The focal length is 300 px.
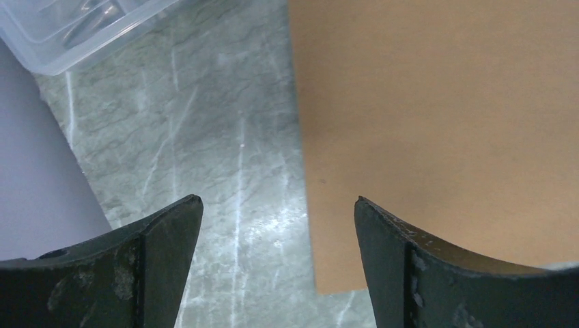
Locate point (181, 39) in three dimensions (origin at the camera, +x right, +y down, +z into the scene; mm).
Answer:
(-76, -90, 208)

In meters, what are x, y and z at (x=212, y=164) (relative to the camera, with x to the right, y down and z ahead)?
(-0.059, -0.001, 0.230)

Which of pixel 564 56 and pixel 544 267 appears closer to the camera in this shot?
pixel 564 56

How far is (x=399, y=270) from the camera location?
8.8cm

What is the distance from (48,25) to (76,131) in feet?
0.241

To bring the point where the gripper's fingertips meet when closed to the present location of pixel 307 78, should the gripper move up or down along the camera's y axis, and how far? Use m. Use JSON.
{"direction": "up", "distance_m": 0.081}

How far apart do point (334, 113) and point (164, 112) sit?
12.8 cm

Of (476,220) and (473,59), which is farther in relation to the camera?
(476,220)

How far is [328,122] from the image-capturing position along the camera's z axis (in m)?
0.223

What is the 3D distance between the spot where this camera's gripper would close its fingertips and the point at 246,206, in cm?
9.5

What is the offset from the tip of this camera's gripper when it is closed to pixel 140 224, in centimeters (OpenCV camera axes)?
(-4.5, 0.3, -4.8)

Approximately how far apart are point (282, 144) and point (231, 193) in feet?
0.186

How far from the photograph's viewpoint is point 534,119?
22.8 cm

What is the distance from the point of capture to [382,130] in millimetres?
226

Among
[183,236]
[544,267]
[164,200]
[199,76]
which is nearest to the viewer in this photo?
[183,236]

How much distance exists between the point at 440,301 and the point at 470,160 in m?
0.205

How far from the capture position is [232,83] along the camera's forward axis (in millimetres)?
216

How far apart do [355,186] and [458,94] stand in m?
0.104

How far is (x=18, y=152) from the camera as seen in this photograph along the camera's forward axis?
20.0 centimetres

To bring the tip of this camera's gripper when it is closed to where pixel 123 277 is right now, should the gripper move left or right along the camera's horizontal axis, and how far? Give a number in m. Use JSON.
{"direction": "left", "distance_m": 0.039}

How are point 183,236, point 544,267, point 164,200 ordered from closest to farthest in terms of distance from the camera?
1. point 183,236
2. point 164,200
3. point 544,267

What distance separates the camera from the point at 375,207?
12.4 cm

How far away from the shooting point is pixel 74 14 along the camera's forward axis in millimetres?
201

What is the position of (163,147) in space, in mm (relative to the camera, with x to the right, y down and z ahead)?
(-96, -14, 226)

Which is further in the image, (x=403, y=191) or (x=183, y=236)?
(x=403, y=191)

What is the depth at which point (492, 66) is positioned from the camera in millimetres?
217

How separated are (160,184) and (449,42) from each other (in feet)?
0.797
